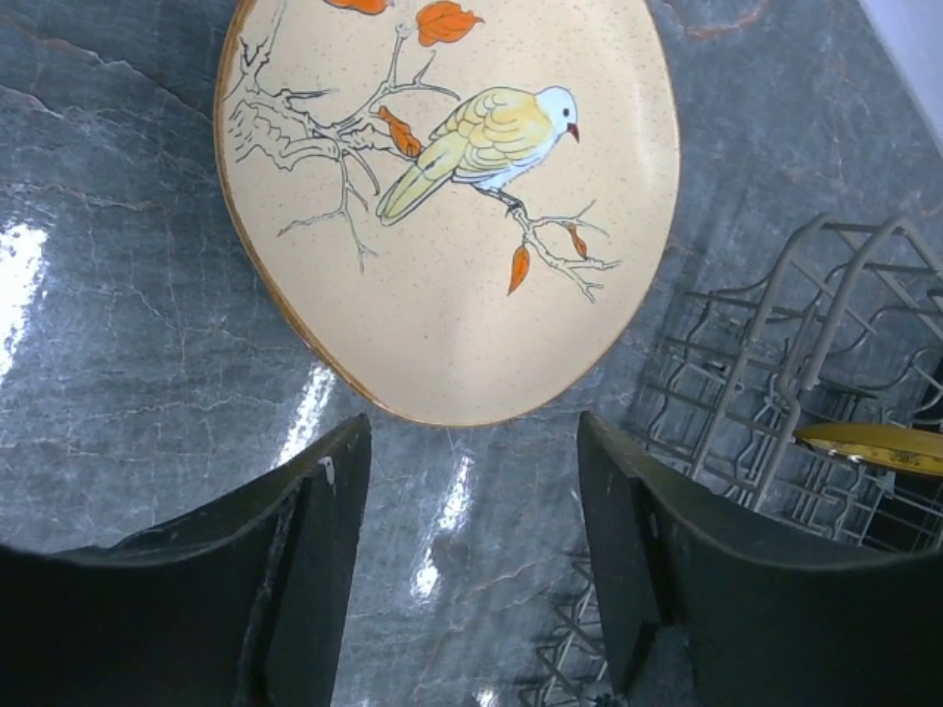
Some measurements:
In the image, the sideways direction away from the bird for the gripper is left.
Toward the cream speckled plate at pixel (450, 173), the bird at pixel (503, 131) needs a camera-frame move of 2.1 centimeters left, 2.0 centimeters down and 0.9 centimeters back.
